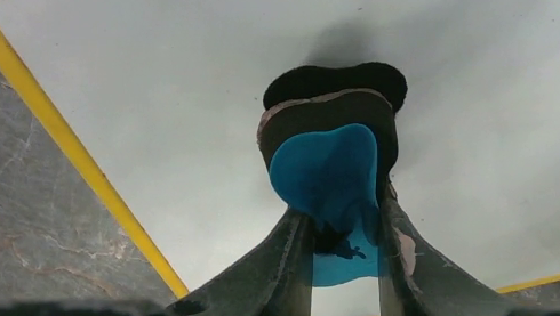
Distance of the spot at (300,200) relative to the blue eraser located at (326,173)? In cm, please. 1.0
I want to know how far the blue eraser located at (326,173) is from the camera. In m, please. 0.127
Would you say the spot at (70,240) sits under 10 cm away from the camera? no
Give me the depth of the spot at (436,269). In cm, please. 8.9
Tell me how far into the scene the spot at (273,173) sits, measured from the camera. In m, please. 0.126
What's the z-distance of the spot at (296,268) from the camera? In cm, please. 10.1
